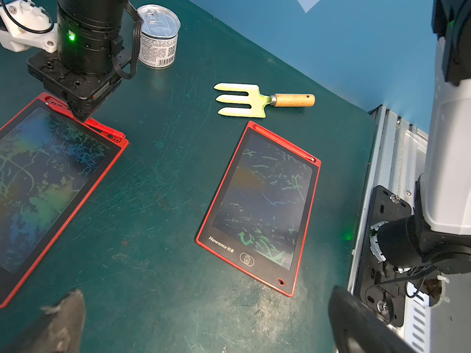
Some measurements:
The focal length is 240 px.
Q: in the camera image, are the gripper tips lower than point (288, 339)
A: no
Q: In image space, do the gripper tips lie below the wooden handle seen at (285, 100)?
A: yes
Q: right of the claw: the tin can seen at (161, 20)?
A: no
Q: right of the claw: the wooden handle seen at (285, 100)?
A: yes
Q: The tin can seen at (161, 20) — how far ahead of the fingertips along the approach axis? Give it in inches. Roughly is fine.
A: approx. 15 in
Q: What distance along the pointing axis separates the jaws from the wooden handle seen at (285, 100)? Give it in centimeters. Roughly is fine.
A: approx. 38 cm
